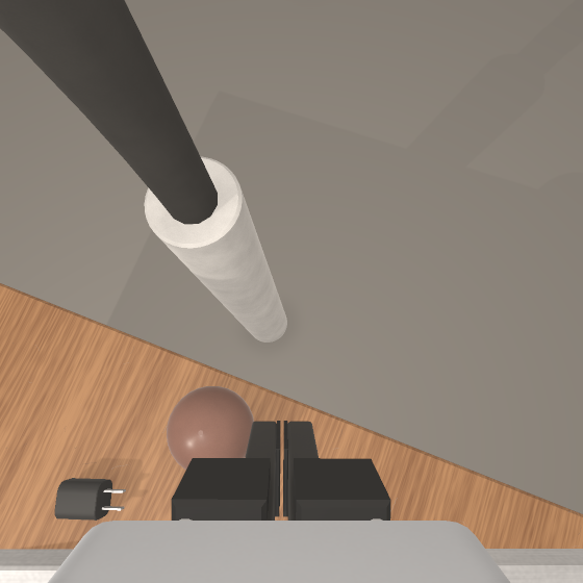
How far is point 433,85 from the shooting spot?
1.180m

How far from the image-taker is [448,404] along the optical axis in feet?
3.266

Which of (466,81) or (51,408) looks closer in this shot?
(51,408)

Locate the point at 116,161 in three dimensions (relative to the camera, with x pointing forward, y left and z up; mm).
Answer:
(1177, 448, 331)

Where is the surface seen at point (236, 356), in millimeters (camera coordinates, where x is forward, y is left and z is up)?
(1044, 124, -147)

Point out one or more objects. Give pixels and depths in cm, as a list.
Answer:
- charger (84, 499): 35.4 cm
- ball (209, 426): 32.4 cm

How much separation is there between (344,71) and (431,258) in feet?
1.801

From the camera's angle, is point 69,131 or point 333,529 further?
point 69,131

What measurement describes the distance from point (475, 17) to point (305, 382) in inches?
41.47

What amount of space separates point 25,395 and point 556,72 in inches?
53.19

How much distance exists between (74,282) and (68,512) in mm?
853

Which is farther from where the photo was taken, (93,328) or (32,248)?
(32,248)

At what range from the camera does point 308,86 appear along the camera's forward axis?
119.9 cm

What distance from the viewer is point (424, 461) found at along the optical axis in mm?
373

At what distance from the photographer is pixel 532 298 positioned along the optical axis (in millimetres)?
1040

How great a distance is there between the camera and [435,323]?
1.038 metres

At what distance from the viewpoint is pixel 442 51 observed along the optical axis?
1202 mm

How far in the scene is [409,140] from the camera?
1.148 m
